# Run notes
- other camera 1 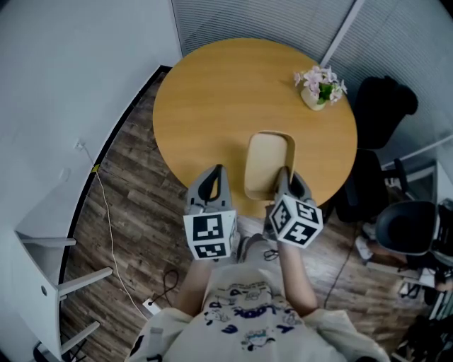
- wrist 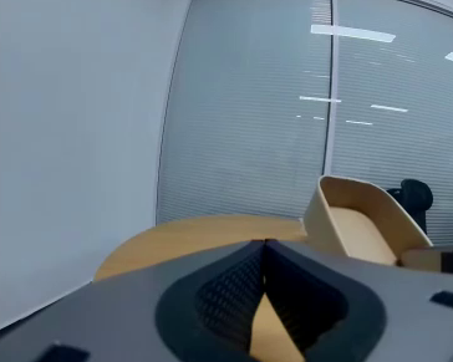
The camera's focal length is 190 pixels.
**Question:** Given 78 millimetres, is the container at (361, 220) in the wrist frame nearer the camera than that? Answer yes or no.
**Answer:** no

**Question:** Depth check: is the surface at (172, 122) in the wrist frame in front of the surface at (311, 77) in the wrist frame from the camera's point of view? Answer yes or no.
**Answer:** no

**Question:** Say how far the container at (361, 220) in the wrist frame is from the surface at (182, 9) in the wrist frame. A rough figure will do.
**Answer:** around 1566 millimetres

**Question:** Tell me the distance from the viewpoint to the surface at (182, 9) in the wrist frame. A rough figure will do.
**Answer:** around 1002 millimetres

